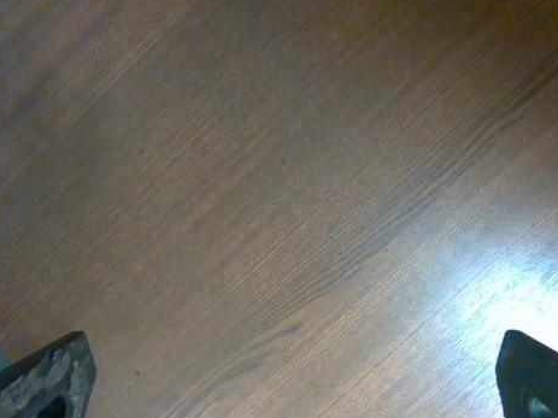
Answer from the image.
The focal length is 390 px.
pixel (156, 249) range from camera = 35.8 cm.
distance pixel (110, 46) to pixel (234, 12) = 11.6 cm.
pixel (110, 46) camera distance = 35.7 cm.
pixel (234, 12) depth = 35.1 cm.
